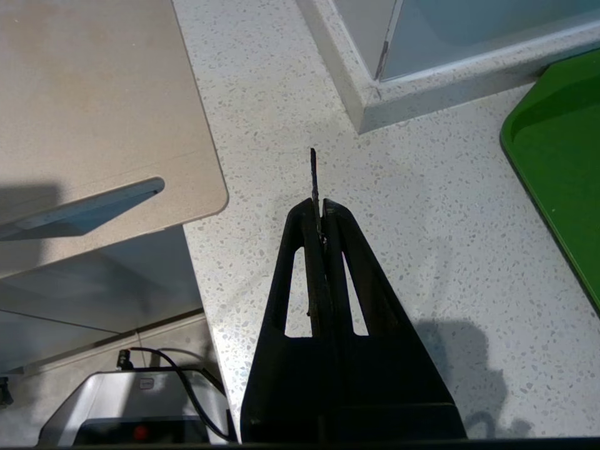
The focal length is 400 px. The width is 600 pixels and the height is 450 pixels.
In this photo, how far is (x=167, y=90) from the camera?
0.349 metres

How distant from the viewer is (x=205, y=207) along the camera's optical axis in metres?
0.317

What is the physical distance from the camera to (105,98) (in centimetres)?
34.5

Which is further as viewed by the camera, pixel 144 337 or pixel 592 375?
pixel 144 337

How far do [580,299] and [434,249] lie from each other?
0.108 m

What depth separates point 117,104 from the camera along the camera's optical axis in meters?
0.343

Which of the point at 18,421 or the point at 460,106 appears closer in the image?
the point at 460,106

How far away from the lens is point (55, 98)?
34.3cm

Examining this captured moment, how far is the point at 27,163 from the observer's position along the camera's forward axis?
1.061 feet

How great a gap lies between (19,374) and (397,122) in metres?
1.170

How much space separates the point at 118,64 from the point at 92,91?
3.5 cm

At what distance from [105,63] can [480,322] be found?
37.8cm

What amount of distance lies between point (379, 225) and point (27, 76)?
332 mm

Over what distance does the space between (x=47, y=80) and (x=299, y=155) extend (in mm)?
235

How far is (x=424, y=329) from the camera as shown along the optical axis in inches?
11.45

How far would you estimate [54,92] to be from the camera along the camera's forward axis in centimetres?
34.4

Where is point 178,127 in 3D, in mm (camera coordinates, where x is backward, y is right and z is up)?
(-338, -102, 82)

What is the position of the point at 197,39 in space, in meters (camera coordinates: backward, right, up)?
(-0.387, -0.098, 0.179)

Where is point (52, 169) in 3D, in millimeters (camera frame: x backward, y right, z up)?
(-323, -202, 45)

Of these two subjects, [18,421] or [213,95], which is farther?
[18,421]

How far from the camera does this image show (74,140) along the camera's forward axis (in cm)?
33.0
